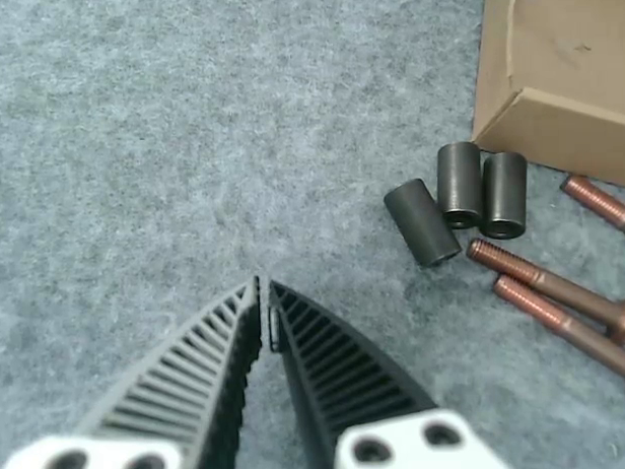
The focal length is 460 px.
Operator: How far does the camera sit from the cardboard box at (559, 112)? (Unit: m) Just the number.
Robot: 0.171
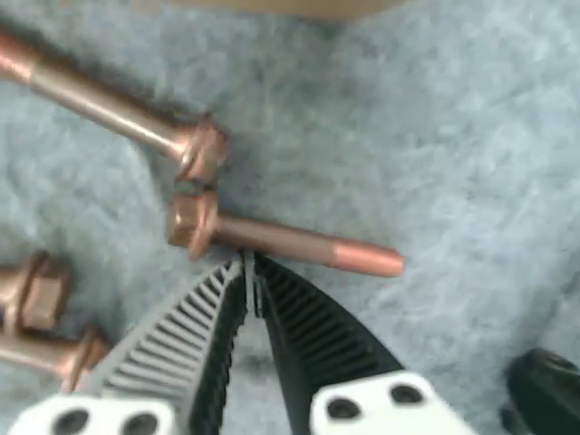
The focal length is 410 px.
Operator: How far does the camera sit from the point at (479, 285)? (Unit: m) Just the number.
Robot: 0.153
